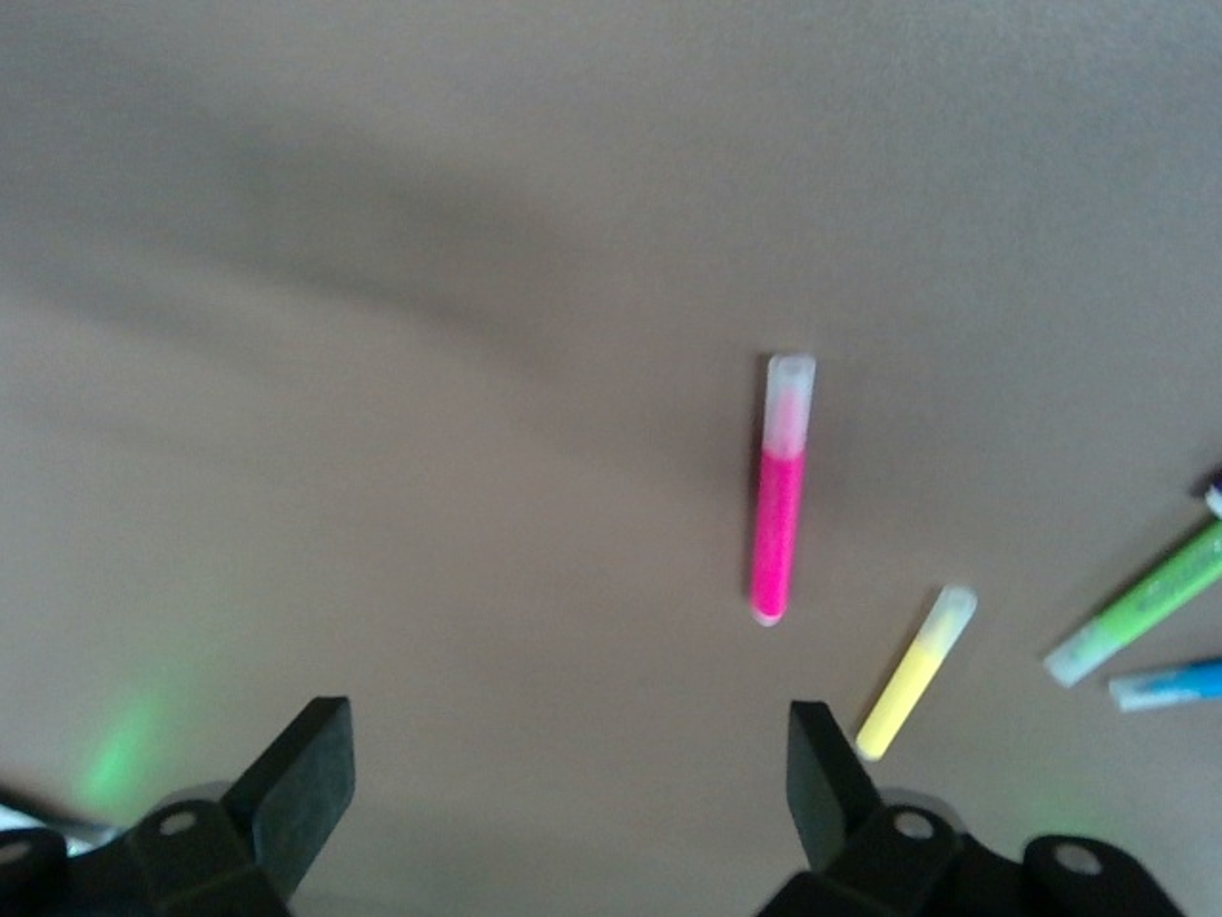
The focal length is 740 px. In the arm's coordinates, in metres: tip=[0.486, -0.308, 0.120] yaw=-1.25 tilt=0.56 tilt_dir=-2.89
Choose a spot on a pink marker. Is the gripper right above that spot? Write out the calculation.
Pink marker: pixel (791, 373)
Spot straight below the gripper: (600, 418)
Error right in the image ≈ 0.064 m
Error up in the image ≈ 0.023 m
Image right, in the arm's axes = (cos(yaw), sin(yaw)) = (cos(-1.25), sin(-1.25)) = (0.315, -0.949)
Image up, in the arm's axes = (-sin(yaw), cos(yaw)) = (0.949, 0.315)
Move = error right × image right + error up × image up = 0.064 × (0.315, -0.949) + 0.023 × (0.949, 0.315) = (0.042, -0.053) m
Target = tip + move = (0.486, -0.308) + (0.042, -0.053) = (0.528, -0.361) m
Length of the move = √(0.042² + (-0.053)²) = 0.068 m
Lined up (within 0.02 m)? 0.068 ≥ 0.02, so no
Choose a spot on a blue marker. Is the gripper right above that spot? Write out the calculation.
Blue marker: pixel (1190, 682)
Spot straight below the gripper: (600, 418)
Error right in the image ≈ 0.282 m
Error up in the image ≈ -0.155 m
Image right, in the arm's axes = (cos(yaw), sin(yaw)) = (cos(-1.25), sin(-1.25)) = (0.315, -0.949)
Image up, in the arm's axes = (-sin(yaw), cos(yaw)) = (0.949, 0.315)
Move = error right × image right + error up × image up = 0.282 × (0.315, -0.949) + (-0.155) × (0.949, 0.315) = (-0.058, -0.316) m
Target = tip + move = (0.486, -0.308) + (-0.058, -0.316) = (0.428, -0.624) m
Length of the move = √((-0.058)² + (-0.316)²) = 0.321 m
Lined up (within 0.02 m)? 0.321 ≥ 0.02, so no
